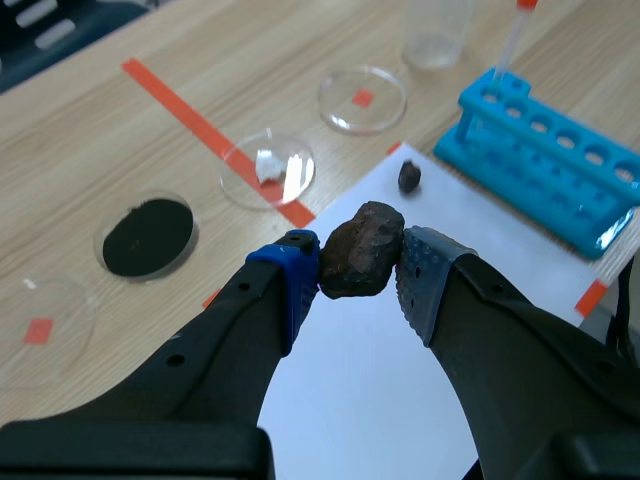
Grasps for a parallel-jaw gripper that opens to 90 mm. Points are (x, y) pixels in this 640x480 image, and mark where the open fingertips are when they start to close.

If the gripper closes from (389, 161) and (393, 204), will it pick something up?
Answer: No

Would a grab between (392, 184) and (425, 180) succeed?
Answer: Yes

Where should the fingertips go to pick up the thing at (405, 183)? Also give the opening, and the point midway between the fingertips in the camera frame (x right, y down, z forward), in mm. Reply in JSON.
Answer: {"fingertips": [[388, 196], [425, 166]], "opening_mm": 49, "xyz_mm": [75, -59, 353]}

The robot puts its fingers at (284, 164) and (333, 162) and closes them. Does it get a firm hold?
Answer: No

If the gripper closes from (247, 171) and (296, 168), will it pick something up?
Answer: Yes

